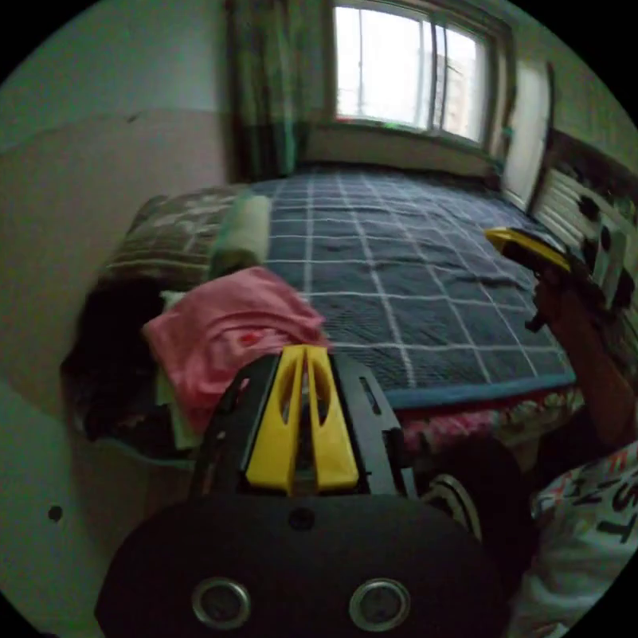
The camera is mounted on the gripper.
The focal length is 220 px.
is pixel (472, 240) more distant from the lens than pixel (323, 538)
yes
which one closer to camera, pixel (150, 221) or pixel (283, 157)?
pixel (150, 221)
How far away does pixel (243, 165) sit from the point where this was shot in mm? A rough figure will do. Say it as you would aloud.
one thousand six hundred eighty-six millimetres
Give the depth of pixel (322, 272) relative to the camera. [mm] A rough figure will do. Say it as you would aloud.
six hundred twenty-one millimetres
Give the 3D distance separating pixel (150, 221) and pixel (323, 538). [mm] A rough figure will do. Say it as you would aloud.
eight hundred fourteen millimetres
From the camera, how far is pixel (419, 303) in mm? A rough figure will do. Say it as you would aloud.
five hundred thirty-three millimetres
